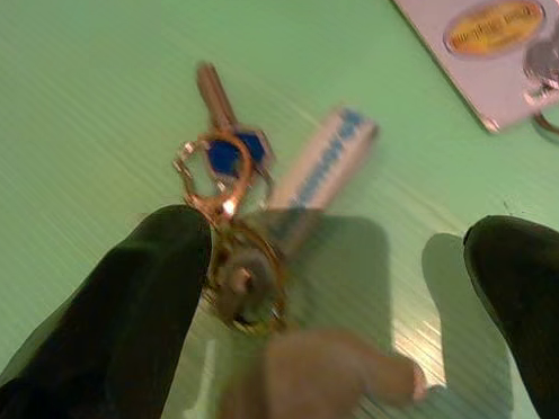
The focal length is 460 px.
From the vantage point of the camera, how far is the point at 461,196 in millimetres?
129

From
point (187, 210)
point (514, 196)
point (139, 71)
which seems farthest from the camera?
point (139, 71)

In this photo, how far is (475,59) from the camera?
139mm

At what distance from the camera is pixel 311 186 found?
0.122 meters

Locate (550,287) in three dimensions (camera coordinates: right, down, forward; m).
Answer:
(0.043, 0.012, 0.070)

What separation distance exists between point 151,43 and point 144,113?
1.19 inches

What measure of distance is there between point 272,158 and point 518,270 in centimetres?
7.9

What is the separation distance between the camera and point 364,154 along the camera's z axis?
137 mm

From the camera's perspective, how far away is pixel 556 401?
0.071 meters

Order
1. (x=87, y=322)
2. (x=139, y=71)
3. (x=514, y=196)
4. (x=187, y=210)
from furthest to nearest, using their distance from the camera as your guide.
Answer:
(x=139, y=71)
(x=514, y=196)
(x=187, y=210)
(x=87, y=322)

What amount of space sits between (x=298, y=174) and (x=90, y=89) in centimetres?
8.9

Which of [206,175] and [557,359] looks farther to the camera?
[206,175]

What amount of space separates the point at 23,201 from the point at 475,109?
14.6cm

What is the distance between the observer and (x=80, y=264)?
0.461 feet

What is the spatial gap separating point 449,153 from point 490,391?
6.5cm

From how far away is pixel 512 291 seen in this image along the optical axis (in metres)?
0.081

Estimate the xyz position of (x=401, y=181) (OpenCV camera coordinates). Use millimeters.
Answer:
(36, -8, 133)

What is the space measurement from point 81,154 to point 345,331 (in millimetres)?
104

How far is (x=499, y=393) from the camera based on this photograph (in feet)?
0.352

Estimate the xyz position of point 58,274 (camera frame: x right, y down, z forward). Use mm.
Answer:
(-65, 19, 141)

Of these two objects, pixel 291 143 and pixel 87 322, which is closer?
pixel 87 322

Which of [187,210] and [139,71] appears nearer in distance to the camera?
[187,210]

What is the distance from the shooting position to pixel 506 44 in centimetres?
13.8
